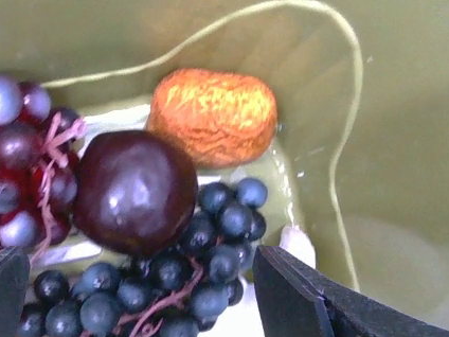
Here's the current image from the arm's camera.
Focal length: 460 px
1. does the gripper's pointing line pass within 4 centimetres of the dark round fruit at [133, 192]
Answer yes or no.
yes
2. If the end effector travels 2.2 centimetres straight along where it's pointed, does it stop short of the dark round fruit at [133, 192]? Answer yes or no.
yes
